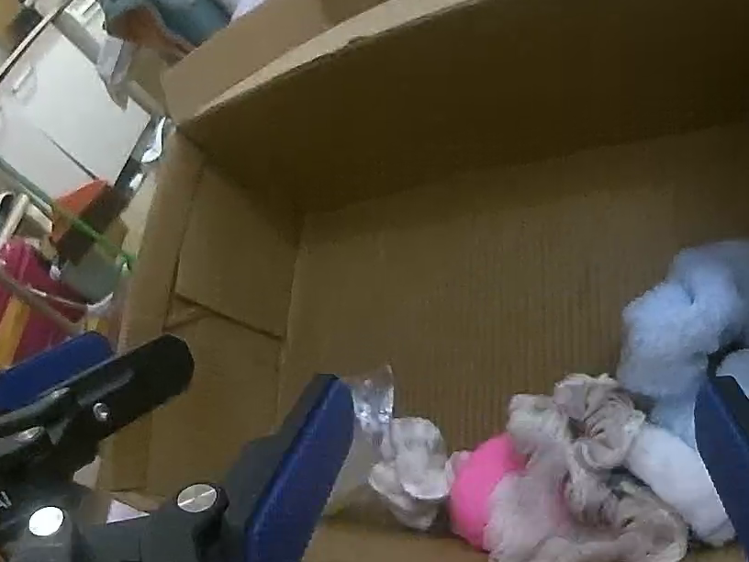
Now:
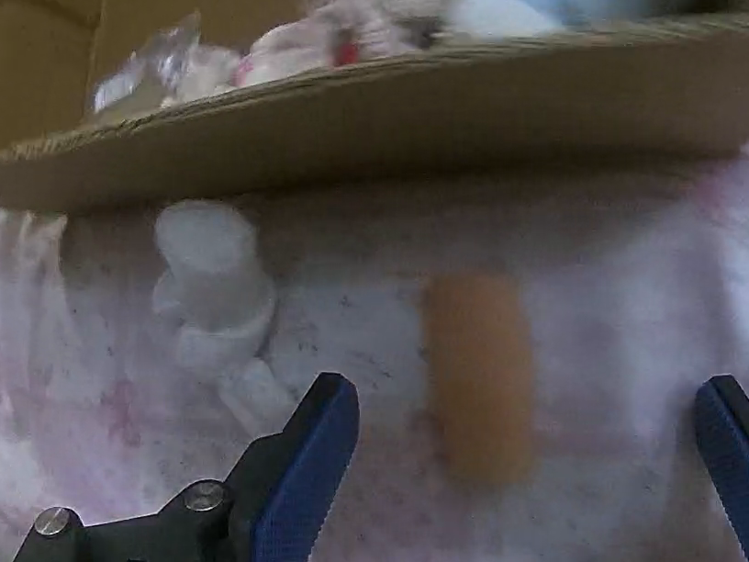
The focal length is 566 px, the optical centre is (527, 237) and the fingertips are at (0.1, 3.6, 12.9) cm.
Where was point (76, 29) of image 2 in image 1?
[264, 342]
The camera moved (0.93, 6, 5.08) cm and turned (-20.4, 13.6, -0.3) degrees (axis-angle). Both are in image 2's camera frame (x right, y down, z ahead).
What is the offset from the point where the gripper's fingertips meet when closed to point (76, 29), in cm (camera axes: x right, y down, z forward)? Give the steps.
Same point in image 1: (264, 342)
Lens distortion: too large to triangulate
Depth by eye ≈ 19.0 cm
Right of the camera ≈ -21.3 cm
Down from the camera ≈ -9.8 cm
From the fingertips = (right, down, depth) - fingertips = (-21.3, -9.8, 19.0) - (0.1, 3.6, 12.9) = (-21.4, -13.4, 6.1) cm
Is that point where the fingertips would close? no
